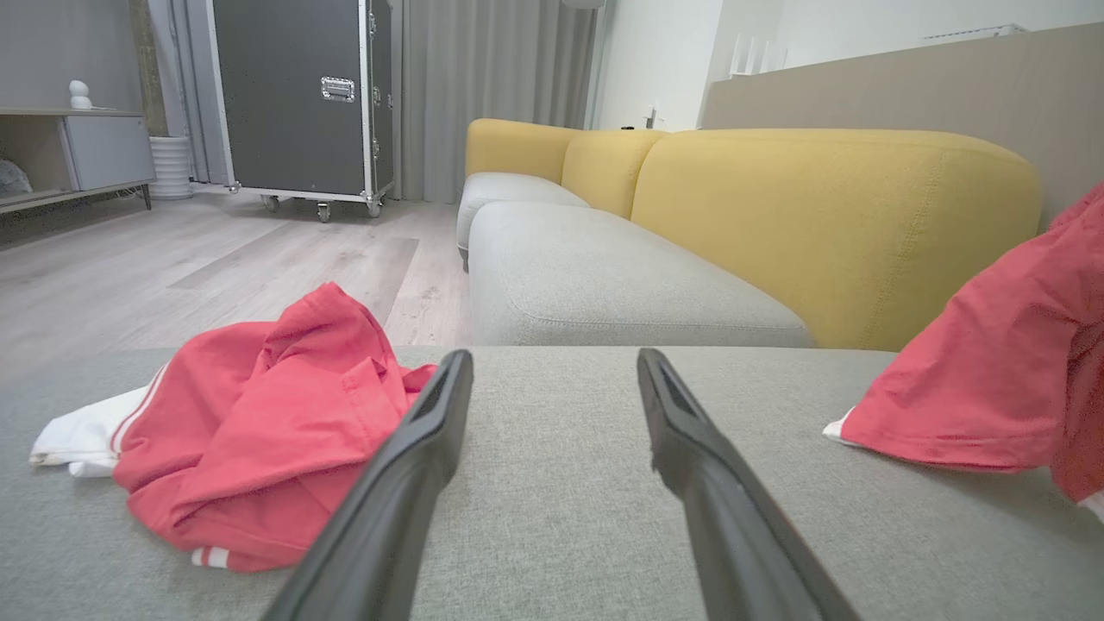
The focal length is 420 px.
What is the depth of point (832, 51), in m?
1.42
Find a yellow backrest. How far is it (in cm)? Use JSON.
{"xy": [856, 218], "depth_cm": 71.6}
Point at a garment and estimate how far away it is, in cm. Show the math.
Pixel: (281, 395)
Endpoints: (166, 539), (351, 299)
Span in pixels = √((351 − 166)² + (539 − 299)²) = 303 px
Real span ≈ 14.3 cm
Distance from the camera = focal length × real span ÷ span in pixels = 420 × 14.3 ÷ 303 = 19.8 cm
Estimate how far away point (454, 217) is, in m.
2.85
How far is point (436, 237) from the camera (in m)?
2.28
